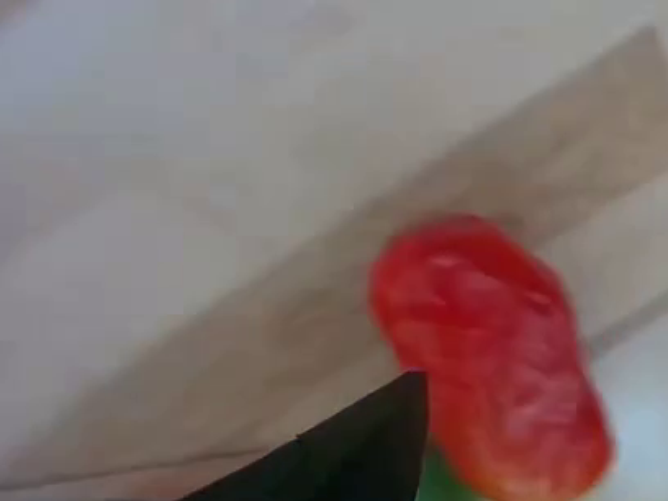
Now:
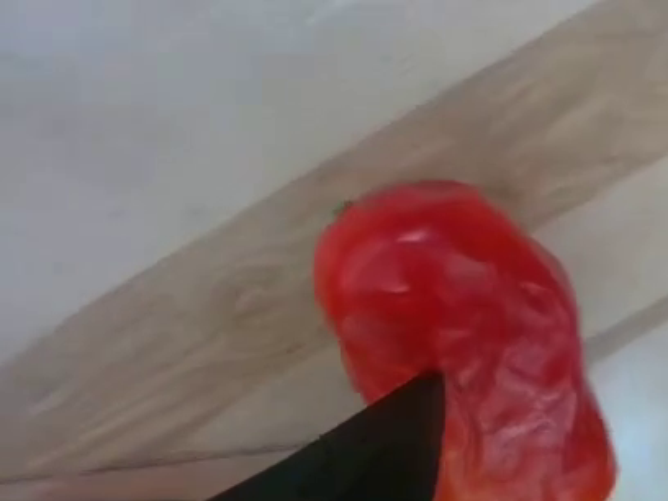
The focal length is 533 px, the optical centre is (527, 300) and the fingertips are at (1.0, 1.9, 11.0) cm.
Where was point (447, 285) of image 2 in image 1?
[469, 298]
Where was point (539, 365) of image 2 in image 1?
[545, 359]
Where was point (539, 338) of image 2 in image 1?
[544, 337]
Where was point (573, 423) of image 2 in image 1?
[577, 405]
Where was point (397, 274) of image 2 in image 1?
[431, 290]
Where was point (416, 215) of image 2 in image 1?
[443, 244]
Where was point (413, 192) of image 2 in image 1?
[440, 226]
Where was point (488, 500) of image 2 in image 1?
[509, 470]
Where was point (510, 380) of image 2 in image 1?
[522, 370]
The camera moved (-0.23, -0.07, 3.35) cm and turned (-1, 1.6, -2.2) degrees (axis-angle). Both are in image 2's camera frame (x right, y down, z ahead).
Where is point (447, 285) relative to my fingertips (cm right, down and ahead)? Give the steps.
In image 1: (469, 298)
Lens distortion: small
Corrected for the turn = (469, 298) rotated by (1, -1.6, 2.2) degrees = (454, 286)
Disparity in x = 454 - 447 = 7 px, too small to triangulate
Depth ≈ 11.0 cm
Right of the camera = (x - centre x) · depth / focal length = (447 - 527) · 11.0 / 533 = -1.7 cm
Down from the camera = (y - centre y) · depth / focal length = (285 - 300) · 11.0 / 533 = -0.3 cm
Offset = (right, down, depth) - fingertips = (-1.7, -0.3, 11.0) - (1.0, 1.9, 11.0) = (-2.7, -2.2, 0.0) cm
If I closed now, would that point be between the fingertips? no
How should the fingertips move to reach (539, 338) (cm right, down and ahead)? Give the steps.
In image 1: (544, 337)
Lens distortion: small
Corrected for the turn = (544, 337) rotated by (1, -1.6, 2.2) degrees = (528, 328)
Disparity in x = 528 - 539 = -11 px
Pixels from centre = 528 - 527 = 1 px
Depth = (focal length · move right - pixels from centre · move ahead) / disparity = (533 · (-0.23) - 1 · 3.35) / (-11) = (-122.59 - 3.35) / (-11) = -125.94 / (-11) = 11.4 cm
Right of the camera = (x - centre x) · depth / focal length = (539 - 527) · 11.4 / 533 = 0.3 cm
Down from the camera = (y - centre y) · depth / focal length = (338 - 300) · 11.4 / 533 = 0.8 cm
Offset = (right, down, depth) - fingertips = (0.3, 0.8, 11.4) - (1.0, 1.9, 11.0) = (-0.7, -1.1, 0.4) cm
If I closed now, would that point be between the fingertips? maybe
